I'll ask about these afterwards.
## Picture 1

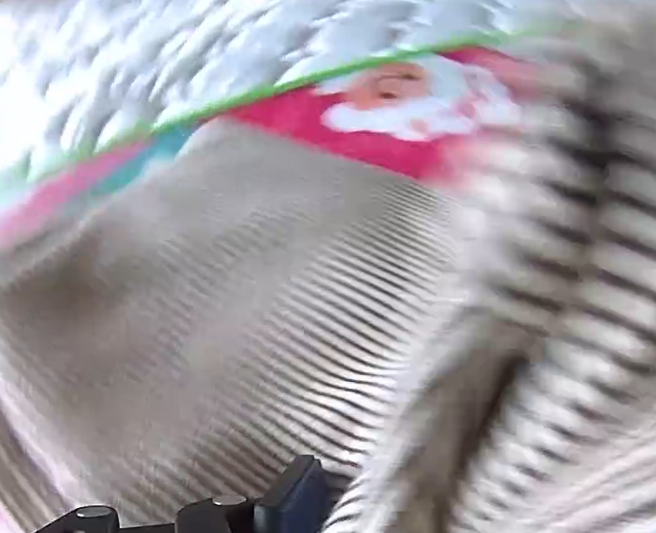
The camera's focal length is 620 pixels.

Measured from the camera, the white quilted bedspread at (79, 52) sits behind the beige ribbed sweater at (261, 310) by 34.2 cm.
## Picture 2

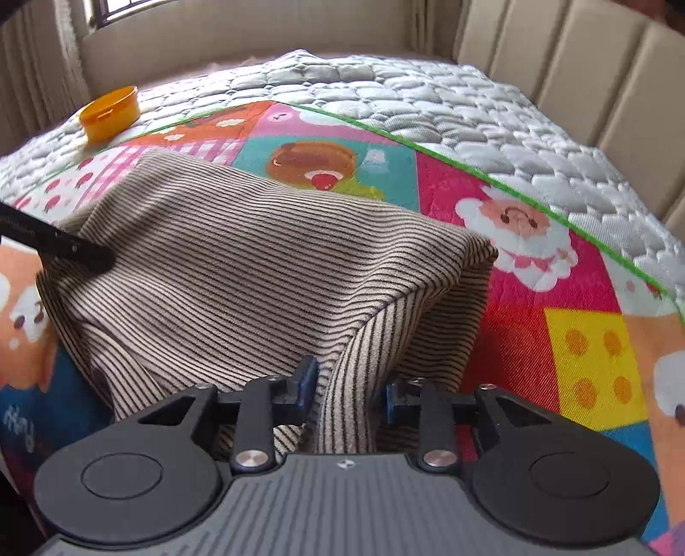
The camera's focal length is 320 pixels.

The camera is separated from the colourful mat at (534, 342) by 19.1 cm.
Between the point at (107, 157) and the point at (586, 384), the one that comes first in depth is the point at (586, 384).
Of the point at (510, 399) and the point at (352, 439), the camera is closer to the point at (510, 399).
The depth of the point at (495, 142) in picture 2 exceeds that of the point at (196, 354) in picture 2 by 22.0 cm.
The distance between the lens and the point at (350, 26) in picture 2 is 115.7 cm.
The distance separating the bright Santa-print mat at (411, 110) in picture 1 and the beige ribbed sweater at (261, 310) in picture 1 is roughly 22.1 cm.
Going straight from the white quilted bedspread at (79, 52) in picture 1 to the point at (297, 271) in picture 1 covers 44.7 cm.
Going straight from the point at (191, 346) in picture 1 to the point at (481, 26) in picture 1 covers 43.7 cm.
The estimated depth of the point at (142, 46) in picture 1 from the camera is 51.0 cm.
